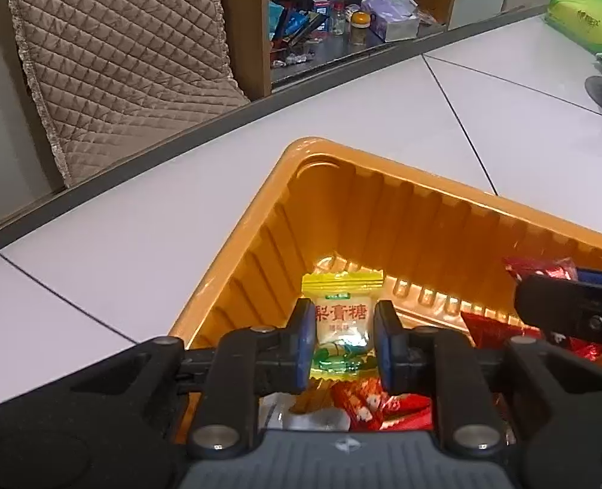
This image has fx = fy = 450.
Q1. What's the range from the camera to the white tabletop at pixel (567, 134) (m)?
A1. Approximately 0.362 meters.

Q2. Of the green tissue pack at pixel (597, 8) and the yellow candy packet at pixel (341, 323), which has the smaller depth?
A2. The closer one is the yellow candy packet.

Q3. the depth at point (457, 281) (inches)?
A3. That's 10.0 inches.

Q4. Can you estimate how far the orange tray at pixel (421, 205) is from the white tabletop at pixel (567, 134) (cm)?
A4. That's roughly 24.3 centimeters.

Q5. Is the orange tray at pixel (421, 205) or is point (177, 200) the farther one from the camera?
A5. The more distant is point (177, 200).

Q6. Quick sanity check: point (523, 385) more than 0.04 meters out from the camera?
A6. yes

